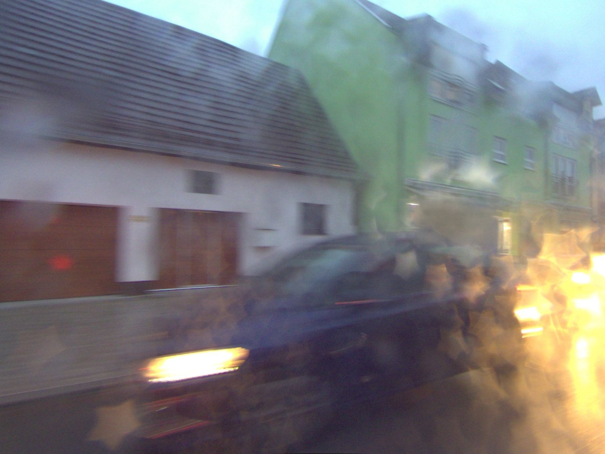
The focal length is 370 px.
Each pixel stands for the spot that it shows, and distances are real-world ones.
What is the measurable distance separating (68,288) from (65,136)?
3301mm

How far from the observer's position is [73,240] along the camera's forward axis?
894cm

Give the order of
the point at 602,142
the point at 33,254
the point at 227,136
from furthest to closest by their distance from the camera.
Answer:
the point at 602,142
the point at 227,136
the point at 33,254

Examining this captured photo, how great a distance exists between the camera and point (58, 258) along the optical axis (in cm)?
881

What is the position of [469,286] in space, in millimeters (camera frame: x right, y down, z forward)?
(1683, 574, 3637)

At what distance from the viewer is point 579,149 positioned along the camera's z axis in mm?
20748

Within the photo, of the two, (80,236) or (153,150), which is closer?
(80,236)

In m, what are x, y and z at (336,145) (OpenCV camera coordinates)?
(1.31, -2.97, 14.11)

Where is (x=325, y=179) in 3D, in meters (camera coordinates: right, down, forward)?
(0.81, -1.56, 12.66)

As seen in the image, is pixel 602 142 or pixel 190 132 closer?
pixel 190 132

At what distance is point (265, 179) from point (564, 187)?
17430 mm

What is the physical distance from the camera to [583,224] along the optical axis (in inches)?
818

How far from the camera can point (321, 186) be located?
41.0 feet

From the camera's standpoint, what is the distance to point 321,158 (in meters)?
12.7

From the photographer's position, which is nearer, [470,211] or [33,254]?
[33,254]

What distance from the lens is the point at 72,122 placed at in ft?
28.1

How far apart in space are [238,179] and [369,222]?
4956mm

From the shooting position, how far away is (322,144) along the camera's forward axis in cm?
1361

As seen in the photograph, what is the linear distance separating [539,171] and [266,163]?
14.8 metres

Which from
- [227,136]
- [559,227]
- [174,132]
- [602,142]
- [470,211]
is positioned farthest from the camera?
[602,142]

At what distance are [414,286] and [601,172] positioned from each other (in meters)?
31.4

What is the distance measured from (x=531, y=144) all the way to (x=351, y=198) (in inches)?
429

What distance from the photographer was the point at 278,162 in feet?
37.0
